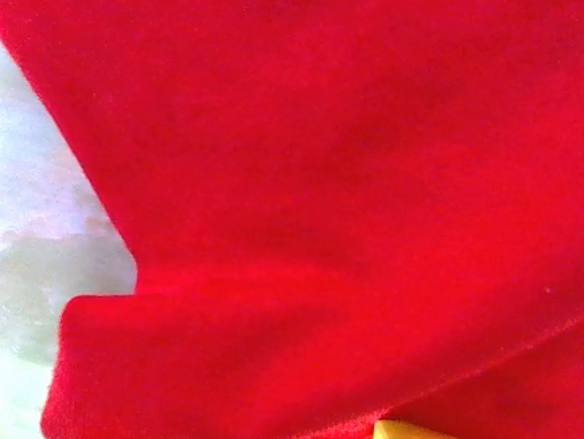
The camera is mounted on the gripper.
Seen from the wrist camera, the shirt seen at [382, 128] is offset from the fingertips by 1.4 cm to the right.
